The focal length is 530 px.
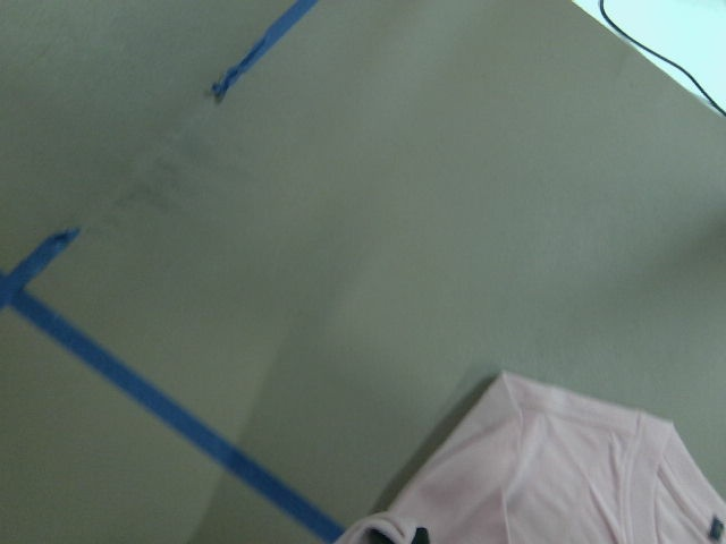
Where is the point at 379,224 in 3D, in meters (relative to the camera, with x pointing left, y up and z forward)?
(-0.009, 0.029, 0.309)

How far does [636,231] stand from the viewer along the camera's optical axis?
357mm

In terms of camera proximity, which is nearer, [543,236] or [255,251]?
[255,251]

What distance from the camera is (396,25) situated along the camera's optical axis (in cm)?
35.7

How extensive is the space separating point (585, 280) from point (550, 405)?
85 millimetres

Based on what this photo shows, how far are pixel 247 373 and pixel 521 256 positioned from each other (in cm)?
17.9

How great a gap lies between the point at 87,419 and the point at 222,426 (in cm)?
6.0

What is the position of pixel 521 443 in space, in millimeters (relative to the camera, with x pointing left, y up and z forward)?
(-86, -92, 289)

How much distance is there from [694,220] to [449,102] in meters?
0.195

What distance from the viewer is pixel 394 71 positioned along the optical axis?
1.133 ft

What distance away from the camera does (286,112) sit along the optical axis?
0.316 m

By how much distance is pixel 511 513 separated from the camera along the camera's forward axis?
276 mm

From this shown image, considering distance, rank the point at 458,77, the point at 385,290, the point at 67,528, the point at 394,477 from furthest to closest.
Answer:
the point at 458,77, the point at 385,290, the point at 394,477, the point at 67,528

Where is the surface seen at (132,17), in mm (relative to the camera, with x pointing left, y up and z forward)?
(136, 152, 309)

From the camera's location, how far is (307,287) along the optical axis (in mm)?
287

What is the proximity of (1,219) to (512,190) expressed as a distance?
287 mm

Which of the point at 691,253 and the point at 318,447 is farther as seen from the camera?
the point at 691,253

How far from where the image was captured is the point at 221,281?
27.6 centimetres

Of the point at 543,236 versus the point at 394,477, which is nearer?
the point at 394,477

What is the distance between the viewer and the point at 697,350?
1.115ft

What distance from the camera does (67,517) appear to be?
0.227 m

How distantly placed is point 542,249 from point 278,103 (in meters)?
0.186

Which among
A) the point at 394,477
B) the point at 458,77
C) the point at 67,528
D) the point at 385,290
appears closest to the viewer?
the point at 67,528
